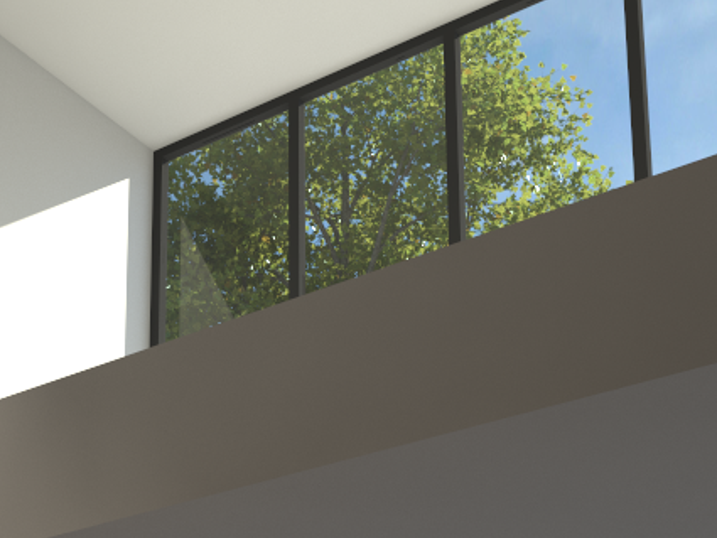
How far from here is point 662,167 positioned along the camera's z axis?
6436 mm

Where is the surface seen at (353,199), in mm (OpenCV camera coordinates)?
(-27, -304, 7306)

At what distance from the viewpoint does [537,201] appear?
6713 mm

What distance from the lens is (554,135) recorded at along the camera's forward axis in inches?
268

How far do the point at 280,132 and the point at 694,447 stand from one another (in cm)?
436

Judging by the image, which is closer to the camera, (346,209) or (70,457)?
(70,457)

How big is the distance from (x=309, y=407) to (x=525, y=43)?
3.59 meters

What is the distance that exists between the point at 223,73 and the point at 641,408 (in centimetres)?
453

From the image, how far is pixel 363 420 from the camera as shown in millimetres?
3764

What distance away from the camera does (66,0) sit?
7190 millimetres

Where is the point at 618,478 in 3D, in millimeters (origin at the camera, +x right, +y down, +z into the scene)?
(688, 537, 3885)

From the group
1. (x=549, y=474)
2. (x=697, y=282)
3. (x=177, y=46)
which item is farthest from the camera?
(x=177, y=46)

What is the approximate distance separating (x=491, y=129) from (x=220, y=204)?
1534mm

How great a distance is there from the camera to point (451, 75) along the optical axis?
7.25 metres

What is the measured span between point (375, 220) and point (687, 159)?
1500 mm

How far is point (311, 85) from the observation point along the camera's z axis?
7.73m

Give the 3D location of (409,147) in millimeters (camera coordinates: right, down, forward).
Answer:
(230, -528, 7247)

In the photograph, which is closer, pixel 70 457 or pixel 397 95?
pixel 70 457

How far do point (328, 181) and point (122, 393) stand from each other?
10.8 ft

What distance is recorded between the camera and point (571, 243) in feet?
12.0

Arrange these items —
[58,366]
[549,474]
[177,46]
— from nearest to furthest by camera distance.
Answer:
[549,474], [58,366], [177,46]

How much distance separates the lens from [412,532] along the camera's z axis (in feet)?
13.9
